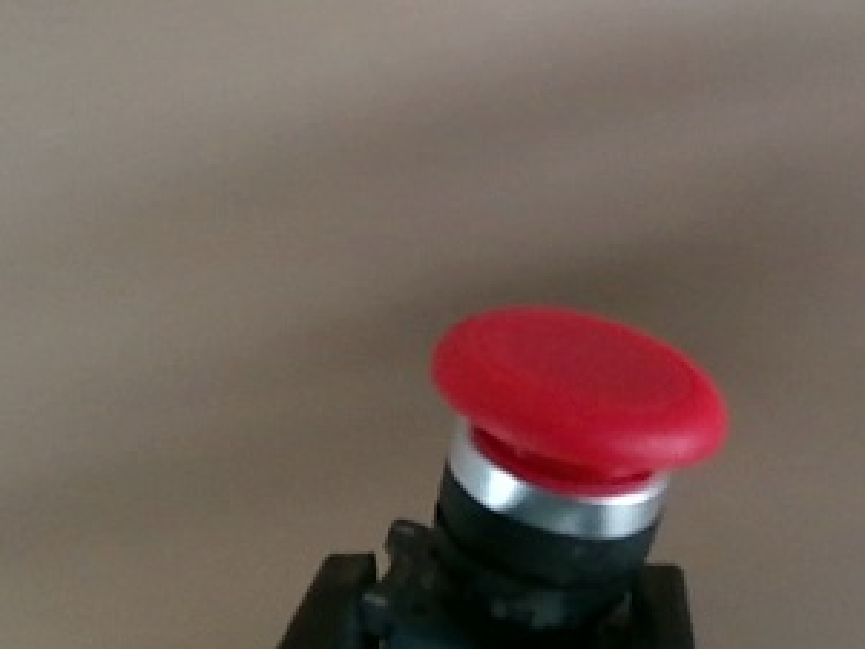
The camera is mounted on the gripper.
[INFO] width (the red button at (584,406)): 3.5 cm
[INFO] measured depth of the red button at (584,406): 13.6 cm
